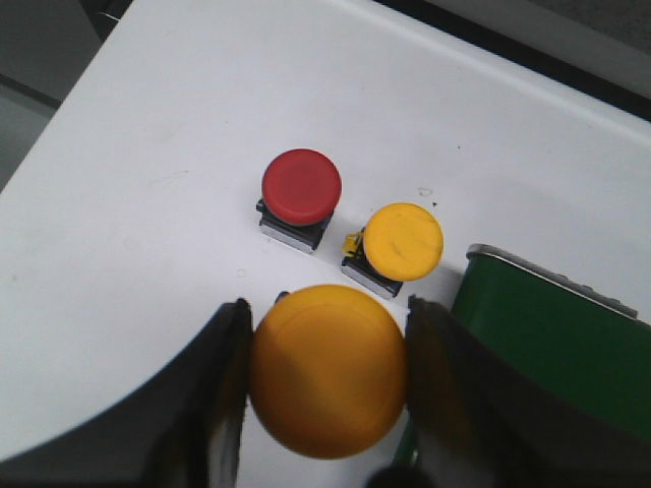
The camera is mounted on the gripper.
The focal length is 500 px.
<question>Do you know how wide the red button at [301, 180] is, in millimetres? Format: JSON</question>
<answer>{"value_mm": 37}</answer>
